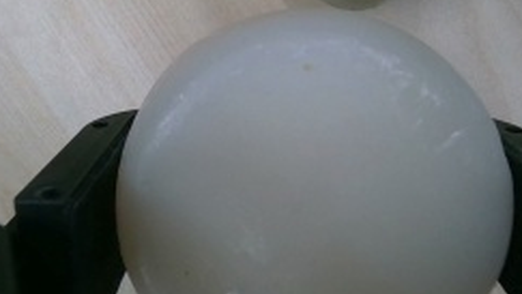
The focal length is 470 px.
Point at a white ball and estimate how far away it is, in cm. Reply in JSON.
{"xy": [314, 185], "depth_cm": 7.1}
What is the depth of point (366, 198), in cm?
7.1
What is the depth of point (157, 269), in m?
0.077
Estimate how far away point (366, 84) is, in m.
0.071
